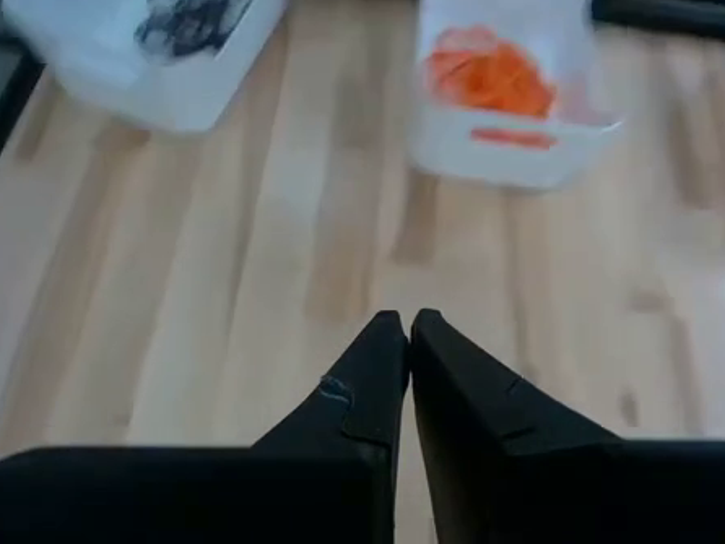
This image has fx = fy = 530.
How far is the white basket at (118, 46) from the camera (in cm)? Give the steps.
Real size ≈ 16.1 cm
Edge pixels: (33, 46), (262, 46)
Apparent size = 262 - 33 = 229 px
Depth = focal length * real size / apparent size = 530 * 16.1 / 229 = 37.3 cm
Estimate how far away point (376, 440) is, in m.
0.059
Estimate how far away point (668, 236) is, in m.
0.401
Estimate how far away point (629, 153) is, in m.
0.436
